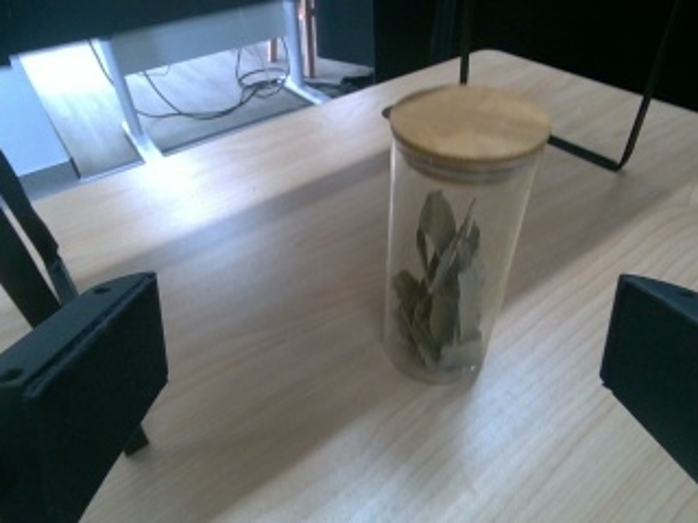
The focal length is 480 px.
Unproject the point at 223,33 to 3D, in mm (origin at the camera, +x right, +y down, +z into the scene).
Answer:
(-485, -880, 1814)

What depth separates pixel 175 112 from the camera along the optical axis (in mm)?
2009

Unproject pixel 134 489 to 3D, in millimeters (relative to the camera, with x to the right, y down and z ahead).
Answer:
(-110, 116, 238)

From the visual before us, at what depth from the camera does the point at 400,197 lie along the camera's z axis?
217mm

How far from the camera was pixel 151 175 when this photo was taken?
1.526 ft

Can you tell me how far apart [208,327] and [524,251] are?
0.24m

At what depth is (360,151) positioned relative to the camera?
488mm

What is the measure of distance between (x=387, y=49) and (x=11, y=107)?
1.21 metres

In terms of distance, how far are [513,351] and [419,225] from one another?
0.427ft

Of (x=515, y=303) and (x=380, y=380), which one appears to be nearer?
(x=380, y=380)

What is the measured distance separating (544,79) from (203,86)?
1.94 metres

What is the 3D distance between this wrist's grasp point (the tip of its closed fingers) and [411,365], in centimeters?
17.5

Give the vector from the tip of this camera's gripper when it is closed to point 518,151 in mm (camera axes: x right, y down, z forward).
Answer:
(56, -50, 67)

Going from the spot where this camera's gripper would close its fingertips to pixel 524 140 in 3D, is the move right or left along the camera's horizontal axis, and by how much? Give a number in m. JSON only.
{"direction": "right", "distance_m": 0.061}

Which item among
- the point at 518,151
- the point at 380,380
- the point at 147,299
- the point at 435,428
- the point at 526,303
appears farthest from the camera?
the point at 526,303

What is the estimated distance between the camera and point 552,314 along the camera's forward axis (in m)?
0.32

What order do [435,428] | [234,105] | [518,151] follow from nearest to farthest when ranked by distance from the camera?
[518,151], [435,428], [234,105]

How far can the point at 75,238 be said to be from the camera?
39.4 centimetres

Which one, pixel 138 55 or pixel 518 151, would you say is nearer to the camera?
pixel 518 151

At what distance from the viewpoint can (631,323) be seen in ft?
0.26

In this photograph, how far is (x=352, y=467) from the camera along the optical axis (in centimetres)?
24.5

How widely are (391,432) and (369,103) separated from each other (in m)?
0.43

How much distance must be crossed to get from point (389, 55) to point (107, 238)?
143.7cm

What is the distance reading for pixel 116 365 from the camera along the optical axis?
0.233 ft

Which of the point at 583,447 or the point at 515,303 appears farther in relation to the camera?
the point at 515,303

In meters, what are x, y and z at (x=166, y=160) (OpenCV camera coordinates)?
(-0.188, -0.105, 0.486)

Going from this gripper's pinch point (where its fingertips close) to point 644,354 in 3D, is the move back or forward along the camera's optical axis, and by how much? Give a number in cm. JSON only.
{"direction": "back", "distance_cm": 3.8}
